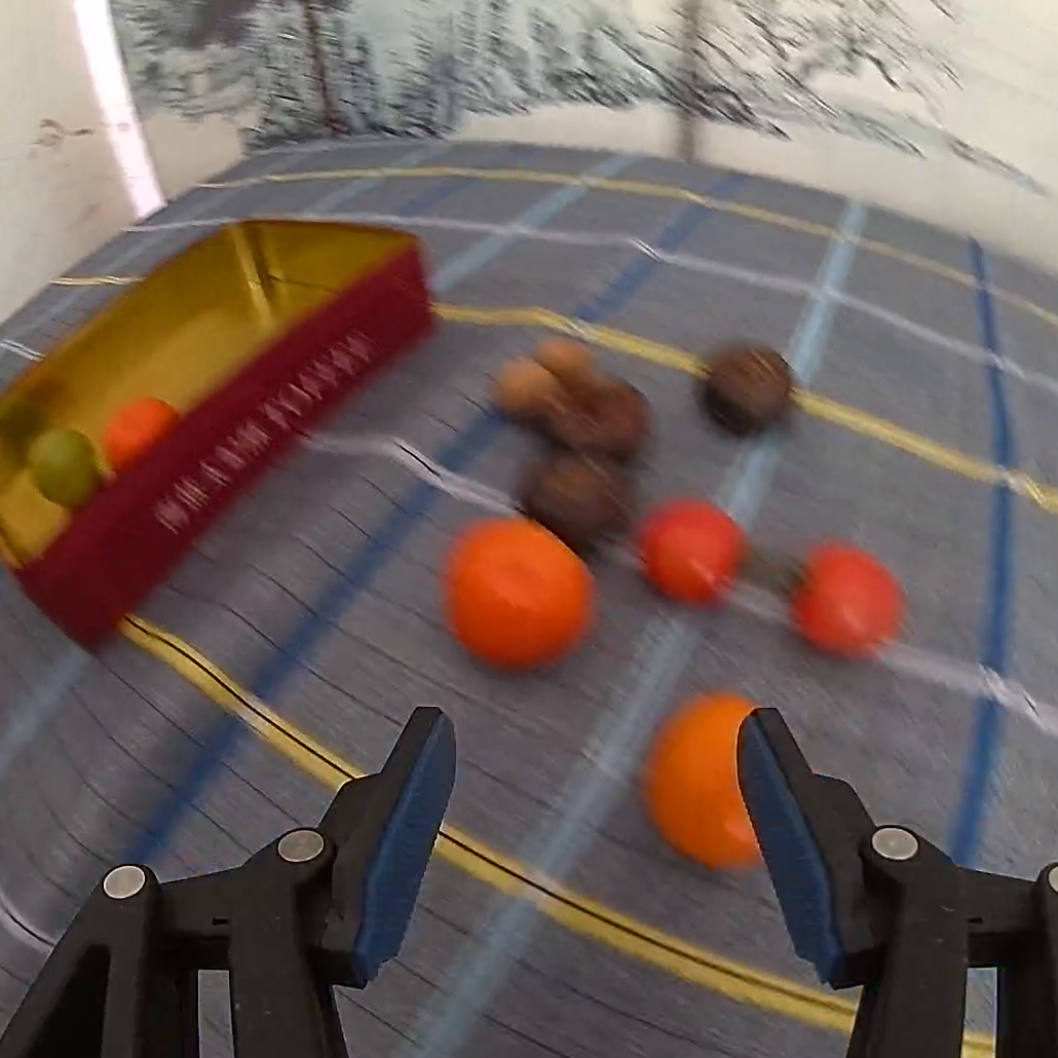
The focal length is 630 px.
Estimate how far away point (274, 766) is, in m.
0.165
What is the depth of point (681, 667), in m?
0.186
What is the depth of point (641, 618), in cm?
19.6
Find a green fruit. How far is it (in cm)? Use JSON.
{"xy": [64, 466], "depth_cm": 21.3}
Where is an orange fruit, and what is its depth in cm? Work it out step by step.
Position in the image: (515, 591)
Edge pixels: (520, 519), (520, 669)
Span in pixels = 669 - 519 = 150 px
Actual span ≈ 4.2 cm
Depth = focal length · actual span / span in pixels = 630 · 4.2 / 150 = 17.6 cm
